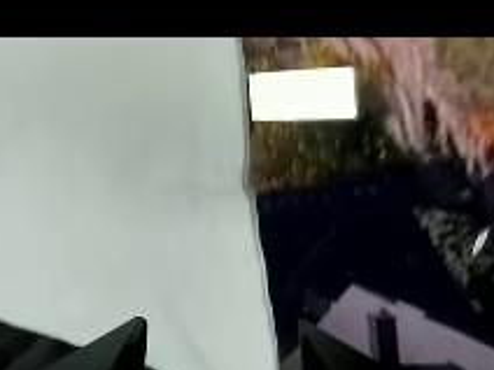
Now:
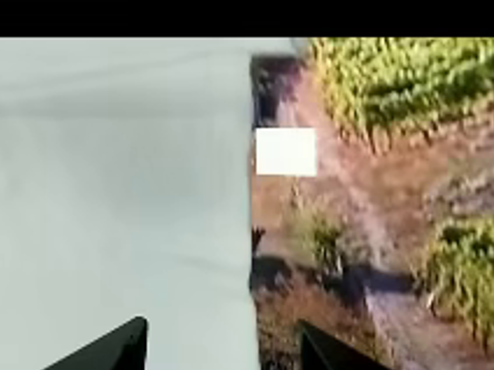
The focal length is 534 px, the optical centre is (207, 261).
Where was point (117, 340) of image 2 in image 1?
on the gripper
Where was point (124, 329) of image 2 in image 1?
on the gripper
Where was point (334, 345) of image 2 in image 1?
on the gripper
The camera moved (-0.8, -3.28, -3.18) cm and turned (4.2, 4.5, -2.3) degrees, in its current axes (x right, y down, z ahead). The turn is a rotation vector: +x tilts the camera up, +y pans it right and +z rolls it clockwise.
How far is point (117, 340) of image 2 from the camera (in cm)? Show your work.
Same point in image 1: it moves with the camera, so can't triangulate
Depth ≈ 14.3 cm
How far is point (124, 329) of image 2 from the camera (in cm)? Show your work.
Same point in image 1: it moves with the camera, so can't triangulate
Depth ≈ 15.3 cm
